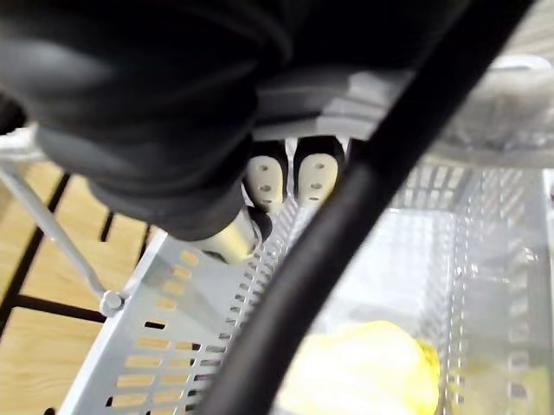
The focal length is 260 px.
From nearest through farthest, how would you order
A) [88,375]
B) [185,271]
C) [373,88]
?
[373,88], [88,375], [185,271]

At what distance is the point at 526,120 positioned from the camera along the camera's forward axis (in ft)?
0.21

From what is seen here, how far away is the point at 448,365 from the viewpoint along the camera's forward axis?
0.860 ft

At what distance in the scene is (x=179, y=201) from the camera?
65 mm

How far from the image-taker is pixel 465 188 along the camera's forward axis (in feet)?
0.96

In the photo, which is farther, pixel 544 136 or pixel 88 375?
pixel 88 375

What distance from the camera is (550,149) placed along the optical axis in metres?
0.07

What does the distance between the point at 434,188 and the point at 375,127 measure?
0.29 meters

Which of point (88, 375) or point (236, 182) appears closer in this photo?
point (236, 182)

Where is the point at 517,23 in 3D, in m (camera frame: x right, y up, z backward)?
(0.059, 0.047, -0.060)

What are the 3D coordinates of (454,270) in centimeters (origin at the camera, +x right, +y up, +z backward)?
(20.2, -5.7, -28.5)

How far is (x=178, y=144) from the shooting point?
0.05 metres

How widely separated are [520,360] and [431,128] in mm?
198

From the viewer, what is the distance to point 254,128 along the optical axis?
0.220 feet

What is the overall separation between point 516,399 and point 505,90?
20.2 cm

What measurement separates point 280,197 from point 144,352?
0.542 ft

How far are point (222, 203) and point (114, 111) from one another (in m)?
0.03

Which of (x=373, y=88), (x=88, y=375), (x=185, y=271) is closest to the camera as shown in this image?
(x=373, y=88)

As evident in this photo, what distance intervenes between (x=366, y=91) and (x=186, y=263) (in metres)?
0.20

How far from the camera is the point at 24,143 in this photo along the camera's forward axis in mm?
72

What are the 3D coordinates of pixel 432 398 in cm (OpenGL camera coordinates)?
(15.0, -16.7, -23.9)

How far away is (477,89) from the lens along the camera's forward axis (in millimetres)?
63

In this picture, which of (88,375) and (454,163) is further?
(88,375)
